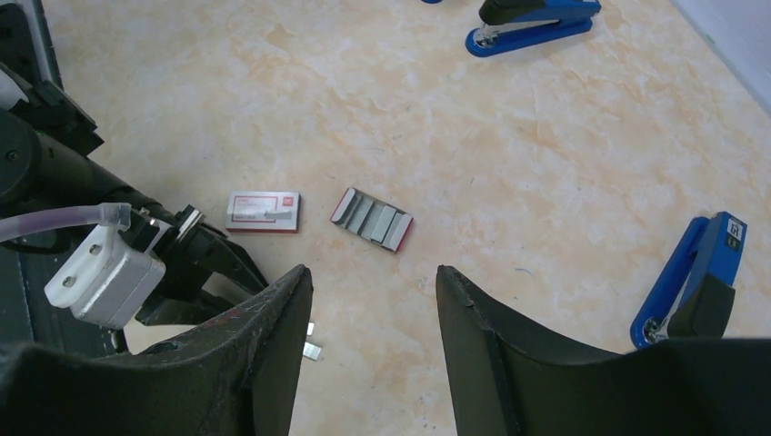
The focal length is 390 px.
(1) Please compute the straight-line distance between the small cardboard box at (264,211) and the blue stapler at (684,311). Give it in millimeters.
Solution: About 373 mm apart.
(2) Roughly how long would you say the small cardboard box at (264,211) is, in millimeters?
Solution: It comes to about 69 mm.
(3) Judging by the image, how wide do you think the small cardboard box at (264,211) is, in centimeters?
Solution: Looks like 4.0 cm.
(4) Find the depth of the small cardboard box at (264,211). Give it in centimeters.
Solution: Roughly 37.8 cm.
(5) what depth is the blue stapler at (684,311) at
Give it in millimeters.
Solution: Its depth is about 314 mm.
